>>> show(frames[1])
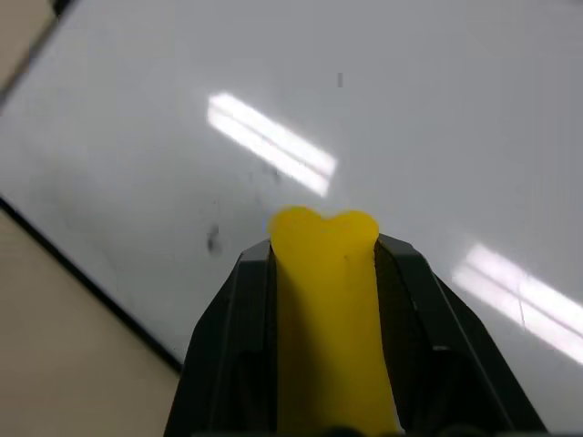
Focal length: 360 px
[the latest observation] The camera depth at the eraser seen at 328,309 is 3.4 inches.
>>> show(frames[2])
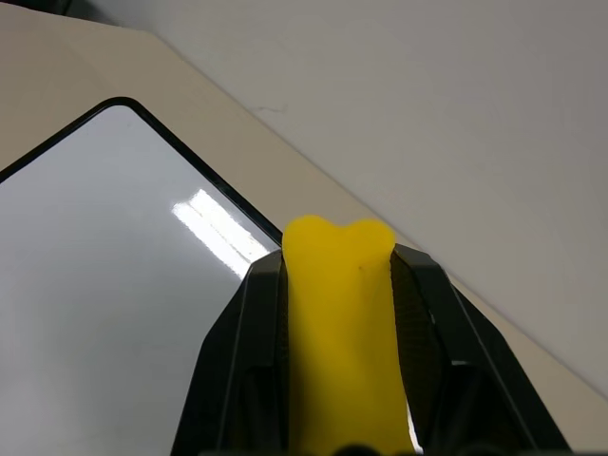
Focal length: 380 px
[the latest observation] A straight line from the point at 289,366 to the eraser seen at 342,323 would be 0.6 inches long.
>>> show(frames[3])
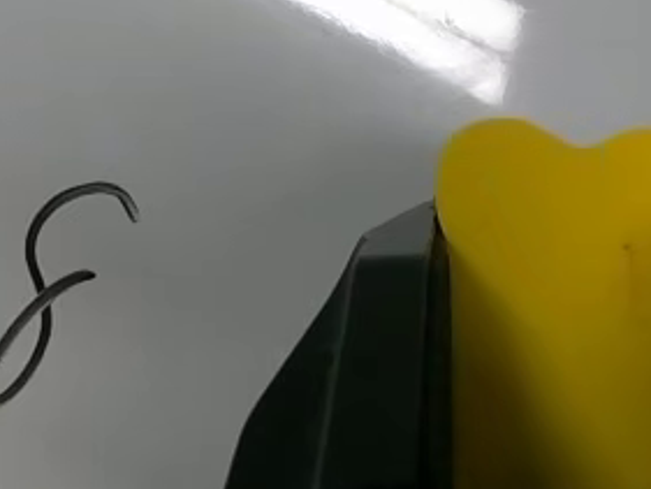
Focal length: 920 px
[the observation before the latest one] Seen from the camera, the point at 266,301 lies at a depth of 2.8 inches.
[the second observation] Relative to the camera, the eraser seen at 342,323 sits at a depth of 3.4 inches.
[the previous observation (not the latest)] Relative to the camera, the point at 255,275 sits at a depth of 3.2 inches.
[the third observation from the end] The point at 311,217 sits 3.9 inches from the camera.
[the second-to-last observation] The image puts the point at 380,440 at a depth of 3.2 inches.
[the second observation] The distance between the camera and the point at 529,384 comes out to 2.4 inches.
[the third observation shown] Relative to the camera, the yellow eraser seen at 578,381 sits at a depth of 3.4 inches.
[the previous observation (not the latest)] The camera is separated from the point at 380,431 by 3.2 inches.
